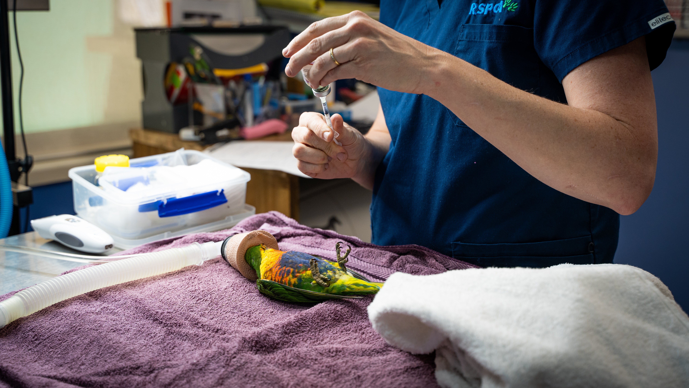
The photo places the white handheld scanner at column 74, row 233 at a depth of 80 cm.
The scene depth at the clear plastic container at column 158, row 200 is 81 cm.
